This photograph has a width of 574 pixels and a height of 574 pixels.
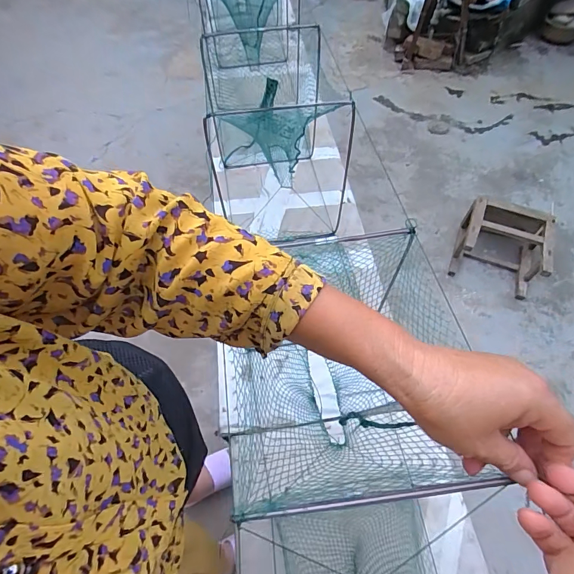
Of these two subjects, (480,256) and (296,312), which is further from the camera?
(480,256)

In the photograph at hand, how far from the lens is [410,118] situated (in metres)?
2.111

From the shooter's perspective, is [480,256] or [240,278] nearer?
[240,278]

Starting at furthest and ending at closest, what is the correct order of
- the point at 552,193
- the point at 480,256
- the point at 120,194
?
the point at 552,193 > the point at 480,256 > the point at 120,194

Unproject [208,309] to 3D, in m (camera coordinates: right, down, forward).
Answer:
(-0.052, 0.015, 0.238)

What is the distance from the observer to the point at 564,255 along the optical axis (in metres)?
1.530

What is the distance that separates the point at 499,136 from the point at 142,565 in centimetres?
242.0

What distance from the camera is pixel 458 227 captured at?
1642 mm

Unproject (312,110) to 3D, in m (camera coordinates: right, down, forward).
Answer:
(0.065, -0.442, 0.904)

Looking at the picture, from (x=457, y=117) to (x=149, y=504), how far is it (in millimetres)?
2447

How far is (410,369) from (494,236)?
1.620 metres

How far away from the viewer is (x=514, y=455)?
8.91 inches

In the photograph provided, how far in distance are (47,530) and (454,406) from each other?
23.3cm

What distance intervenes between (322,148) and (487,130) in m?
1.656

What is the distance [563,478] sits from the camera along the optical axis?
218mm

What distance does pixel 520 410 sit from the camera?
203 millimetres

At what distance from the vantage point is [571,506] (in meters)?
0.215

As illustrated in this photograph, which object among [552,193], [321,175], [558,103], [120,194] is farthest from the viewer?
[558,103]

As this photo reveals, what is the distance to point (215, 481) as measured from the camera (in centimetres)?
106.9

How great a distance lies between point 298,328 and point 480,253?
1552 millimetres

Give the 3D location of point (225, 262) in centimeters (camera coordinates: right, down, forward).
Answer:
(-3.8, -1.5, 22.5)

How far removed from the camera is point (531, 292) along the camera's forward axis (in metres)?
1.418

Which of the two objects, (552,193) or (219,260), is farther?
(552,193)
